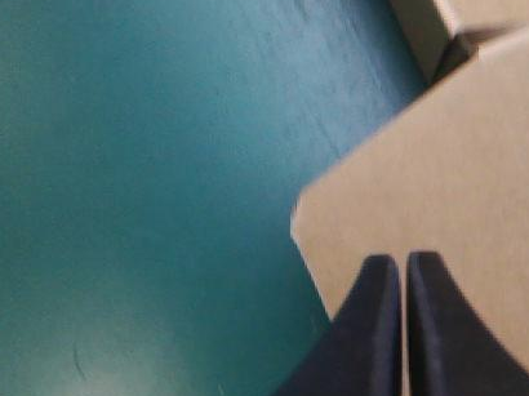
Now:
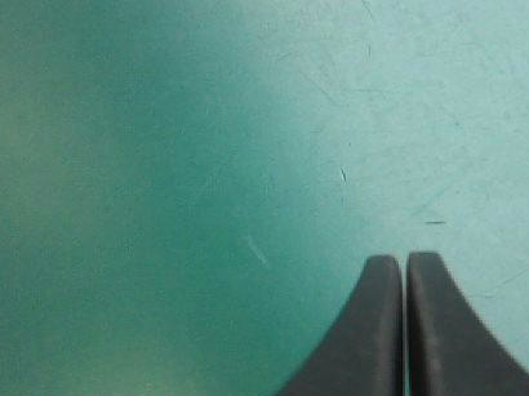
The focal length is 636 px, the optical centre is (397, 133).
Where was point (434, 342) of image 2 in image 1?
on the gripper
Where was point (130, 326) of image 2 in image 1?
out of view
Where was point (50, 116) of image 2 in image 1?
[21, 279]
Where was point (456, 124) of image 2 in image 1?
hidden
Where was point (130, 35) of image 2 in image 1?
[96, 187]
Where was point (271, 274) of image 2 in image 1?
out of view
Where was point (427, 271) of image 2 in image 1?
on the gripper
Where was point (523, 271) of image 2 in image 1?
out of view
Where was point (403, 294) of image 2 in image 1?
on the gripper
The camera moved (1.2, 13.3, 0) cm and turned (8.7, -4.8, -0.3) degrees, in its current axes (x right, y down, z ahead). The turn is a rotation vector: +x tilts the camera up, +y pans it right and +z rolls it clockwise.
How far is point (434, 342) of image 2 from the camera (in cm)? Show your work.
Same point in image 1: it moves with the camera, so can't triangulate
Depth by eye ≈ 8.5 cm
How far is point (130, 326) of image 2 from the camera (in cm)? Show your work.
Same point in image 1: out of view, so can't triangulate
Depth by eye ≈ 29.5 cm
